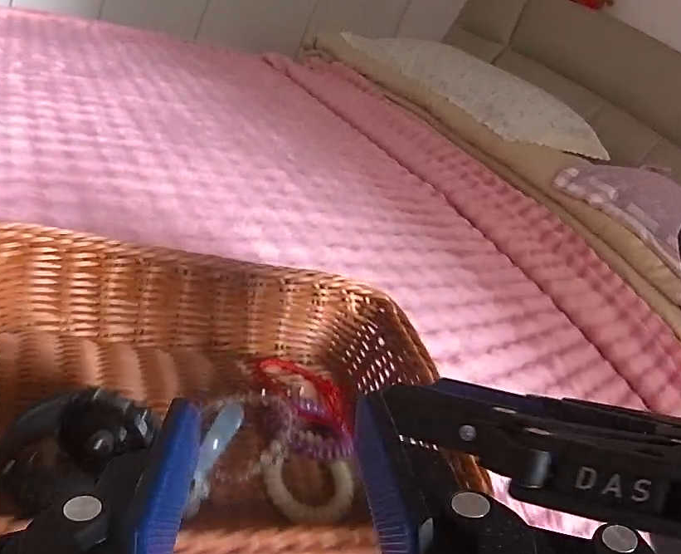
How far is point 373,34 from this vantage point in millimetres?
2293

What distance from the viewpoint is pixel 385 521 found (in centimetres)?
8.5

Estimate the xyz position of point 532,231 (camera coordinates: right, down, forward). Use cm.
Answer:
(34.3, -8.1, 86.6)

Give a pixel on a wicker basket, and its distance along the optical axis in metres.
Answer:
(147, 275), 0.290 metres

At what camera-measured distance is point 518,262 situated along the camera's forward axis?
0.77m

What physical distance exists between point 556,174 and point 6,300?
958mm

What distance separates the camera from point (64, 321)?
0.27 m

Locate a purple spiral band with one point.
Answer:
(313, 441)

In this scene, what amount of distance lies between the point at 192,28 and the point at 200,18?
2.12 inches

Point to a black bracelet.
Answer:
(68, 441)

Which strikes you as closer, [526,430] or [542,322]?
[526,430]

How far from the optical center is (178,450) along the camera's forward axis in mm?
93

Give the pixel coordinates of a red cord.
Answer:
(297, 378)

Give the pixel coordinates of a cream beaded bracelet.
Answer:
(308, 491)

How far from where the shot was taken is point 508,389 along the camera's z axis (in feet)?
1.52

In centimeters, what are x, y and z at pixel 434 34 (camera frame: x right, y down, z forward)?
(46.3, -112.6, 218.0)

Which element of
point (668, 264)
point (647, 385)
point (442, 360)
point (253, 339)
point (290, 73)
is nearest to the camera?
point (253, 339)

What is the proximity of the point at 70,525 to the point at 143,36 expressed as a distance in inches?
47.00

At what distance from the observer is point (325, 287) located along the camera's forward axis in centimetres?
34.8

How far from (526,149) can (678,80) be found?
73.1 centimetres

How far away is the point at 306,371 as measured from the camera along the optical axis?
0.33 m

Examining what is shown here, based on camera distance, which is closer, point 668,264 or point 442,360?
point 442,360

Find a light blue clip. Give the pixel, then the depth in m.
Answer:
(221,441), 0.244 m
